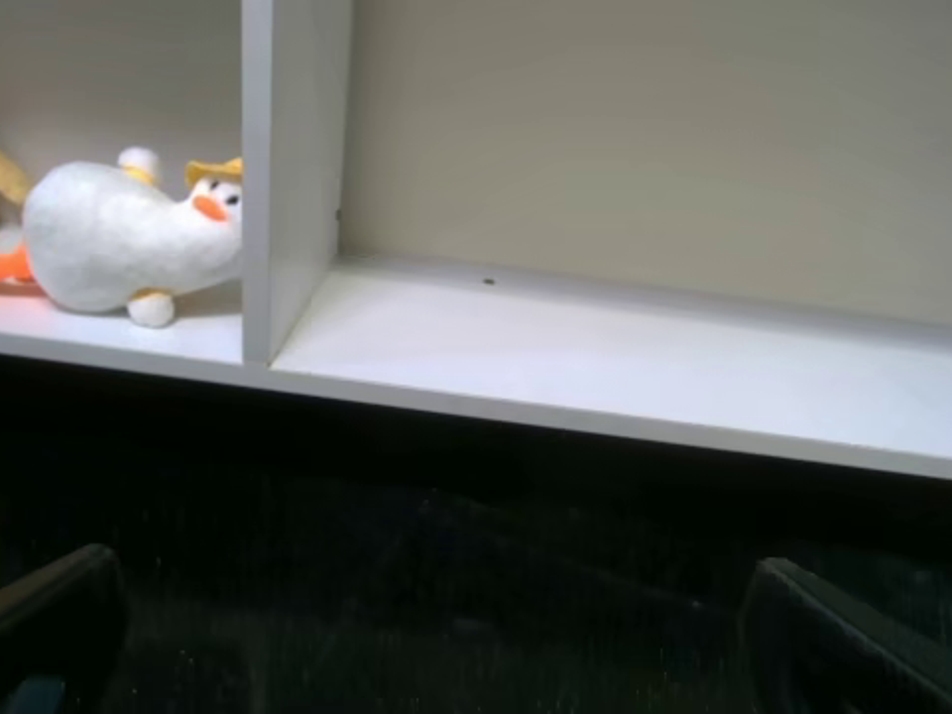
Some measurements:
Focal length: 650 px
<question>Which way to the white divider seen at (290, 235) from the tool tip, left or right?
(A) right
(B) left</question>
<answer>B</answer>
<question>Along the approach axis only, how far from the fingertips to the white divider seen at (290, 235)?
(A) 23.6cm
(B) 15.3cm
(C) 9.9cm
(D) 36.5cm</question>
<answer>A</answer>
